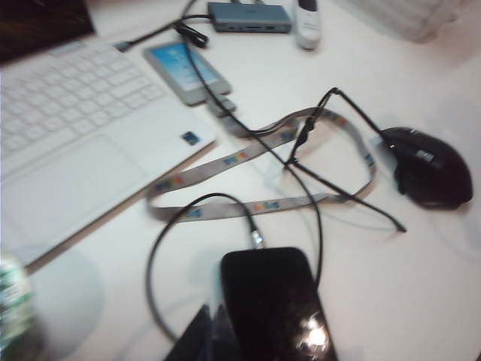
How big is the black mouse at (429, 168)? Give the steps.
Actual size ≈ 9.1 cm
Endpoints: (418, 132), (442, 208)
Size in the image = √((442 - 418)² + (208 - 132)²) = 80 px
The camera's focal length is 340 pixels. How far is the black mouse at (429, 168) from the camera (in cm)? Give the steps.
Depth = focal length · actual size / size in the image = 340 · 9.1 / 80 = 38.7 cm
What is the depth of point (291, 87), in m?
0.456
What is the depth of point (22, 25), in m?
0.362
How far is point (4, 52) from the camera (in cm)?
35.9
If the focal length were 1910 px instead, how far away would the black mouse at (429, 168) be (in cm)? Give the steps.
Depth = focal length · actual size / size in the image = 1910 · 9.1 / 80 = 217.3 cm
